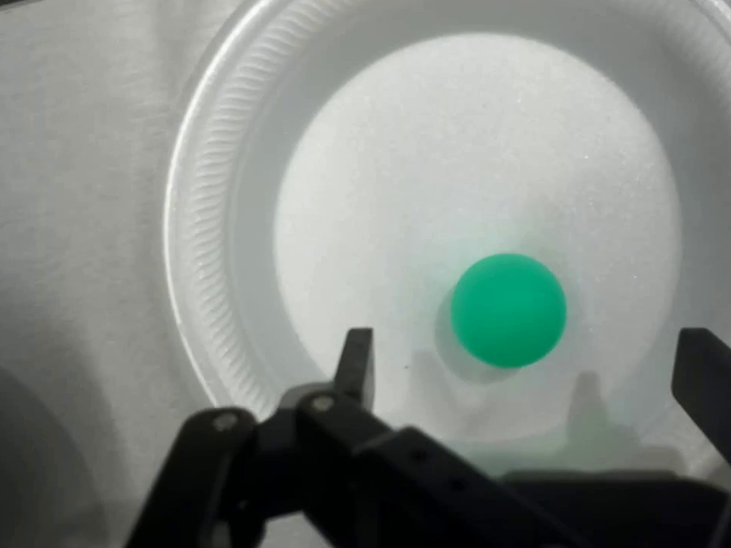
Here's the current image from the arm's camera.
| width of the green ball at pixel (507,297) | 3.7 cm. |
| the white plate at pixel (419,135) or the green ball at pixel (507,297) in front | The green ball. |
